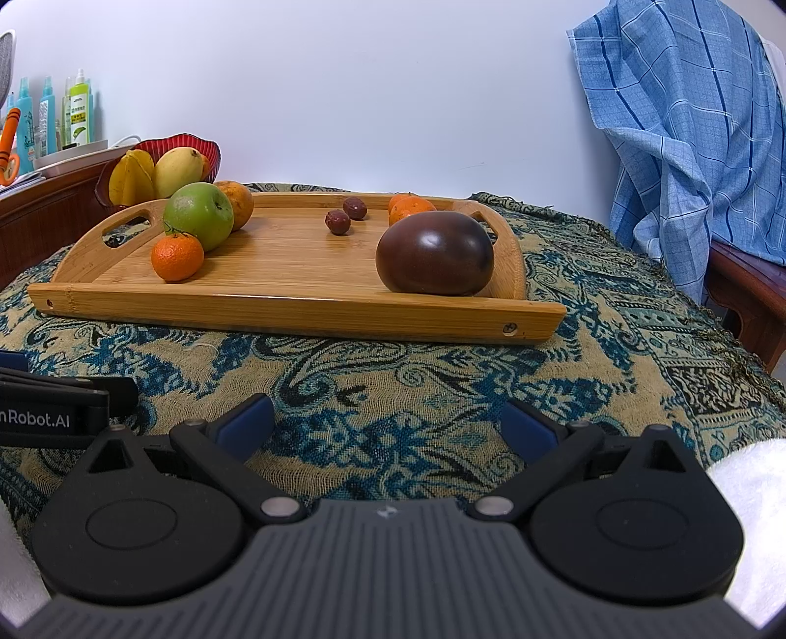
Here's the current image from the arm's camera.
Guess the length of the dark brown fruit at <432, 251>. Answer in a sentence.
The longest measurement of the dark brown fruit at <432, 251> is around 6.3 centimetres.
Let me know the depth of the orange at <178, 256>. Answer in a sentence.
The distance from the camera to the orange at <178, 256> is 21.9 centimetres.
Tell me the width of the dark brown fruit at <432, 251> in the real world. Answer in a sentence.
From the image, the width of the dark brown fruit at <432, 251> is estimated at 4.5 centimetres.
